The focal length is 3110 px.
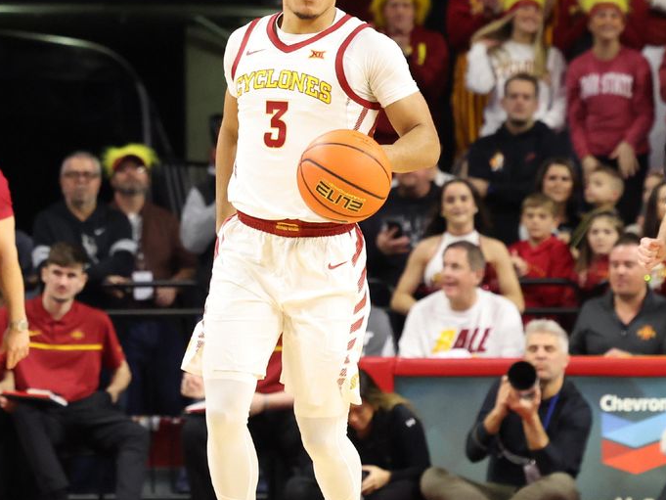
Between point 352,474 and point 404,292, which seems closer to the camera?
point 352,474

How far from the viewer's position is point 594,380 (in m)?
16.4

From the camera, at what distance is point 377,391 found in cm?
1588

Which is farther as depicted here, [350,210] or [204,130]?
[204,130]

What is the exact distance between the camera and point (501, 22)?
22.3 m

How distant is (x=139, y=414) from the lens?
19.0 m

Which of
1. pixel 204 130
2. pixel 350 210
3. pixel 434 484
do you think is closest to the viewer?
pixel 350 210

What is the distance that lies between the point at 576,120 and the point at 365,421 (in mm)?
6691

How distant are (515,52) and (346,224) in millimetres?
10957

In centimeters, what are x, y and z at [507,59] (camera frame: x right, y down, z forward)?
(125, -136, 2220)

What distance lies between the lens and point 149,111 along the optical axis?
88.0ft

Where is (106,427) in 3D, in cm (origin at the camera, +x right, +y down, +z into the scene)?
(-123, 96, 1680)

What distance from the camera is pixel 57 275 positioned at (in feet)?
57.7

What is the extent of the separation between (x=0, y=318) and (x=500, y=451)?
3.23 metres

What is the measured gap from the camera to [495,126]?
22.4m

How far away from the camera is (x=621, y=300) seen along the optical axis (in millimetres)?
17791

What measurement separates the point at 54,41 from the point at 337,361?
52.3 ft

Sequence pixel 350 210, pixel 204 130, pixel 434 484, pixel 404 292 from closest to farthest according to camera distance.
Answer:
pixel 350 210 → pixel 434 484 → pixel 404 292 → pixel 204 130

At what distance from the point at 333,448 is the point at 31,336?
633 cm

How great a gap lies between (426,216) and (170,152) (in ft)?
21.4

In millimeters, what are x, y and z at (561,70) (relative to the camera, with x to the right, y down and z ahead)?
(1655, -1294, 22450)

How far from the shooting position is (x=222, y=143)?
12.0 m

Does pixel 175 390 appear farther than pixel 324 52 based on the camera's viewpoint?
Yes
